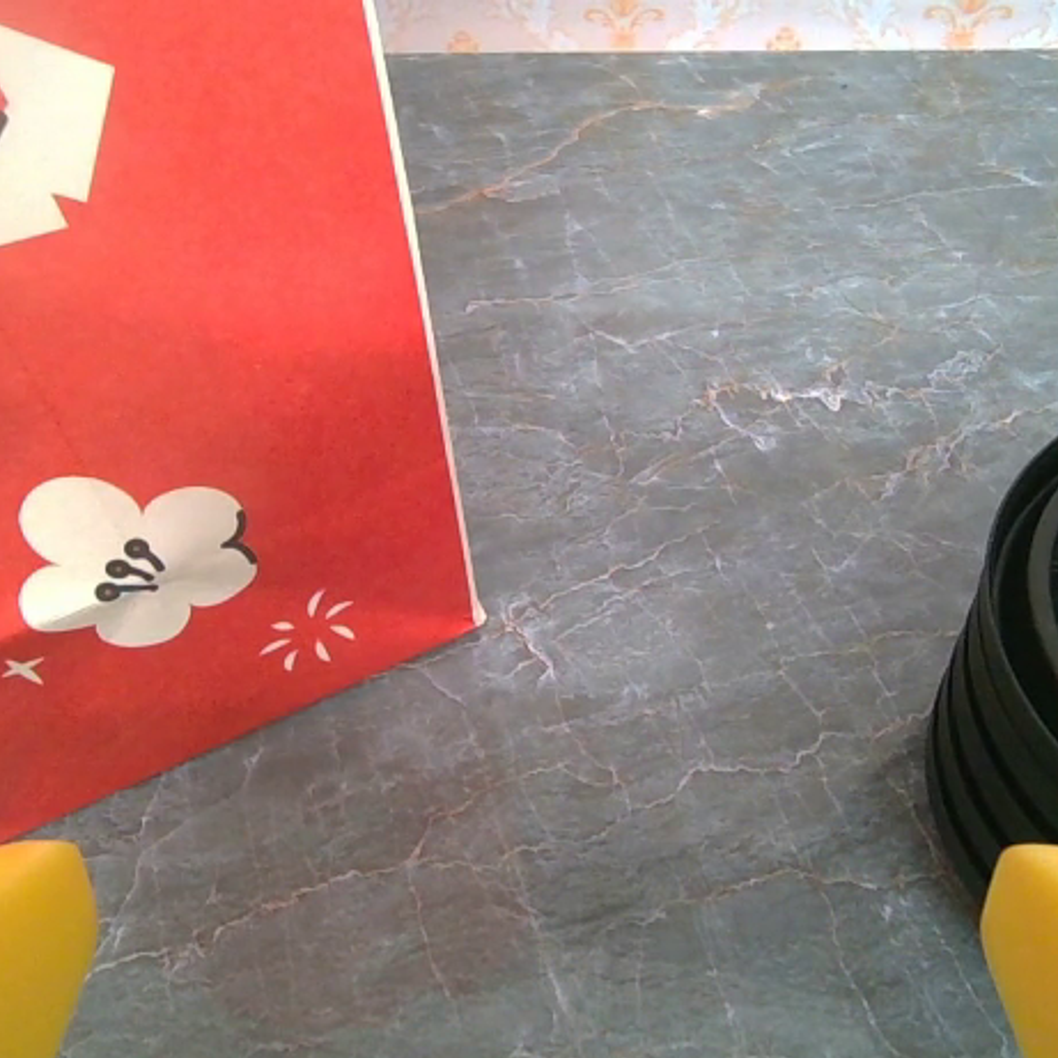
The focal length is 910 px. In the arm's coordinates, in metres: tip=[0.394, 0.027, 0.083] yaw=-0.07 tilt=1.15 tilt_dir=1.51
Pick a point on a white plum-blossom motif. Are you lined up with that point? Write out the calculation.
White plum-blossom motif: at (136, 558)
Where the gripper would land if lowered vertically: (550, 1043)
Error right in the picture: about -0.063 m
Error up in the picture: about 0.056 m
Picture right, in the arm's axes = (cos(yaw), sin(yaw)) = (cos(-0.07), sin(-0.07)) = (0.998, -0.070)
Picture up, in the arm's axes = (-sin(yaw), cos(yaw)) = (0.070, 0.998)
Move = error right * picture right + error up * picture up = -0.063 * (0.998, -0.070) + 0.056 * (0.070, 0.998) = (-0.059, 0.060) m
New position = tip + move = (0.394, 0.027) + (-0.059, 0.060) = (0.335, 0.087) m
Distance to move = sqrt((-0.059)^2 + 0.060^2) = 0.084 m
Lined up (within 0.02 m)? 0.084 >= 0.02, so no
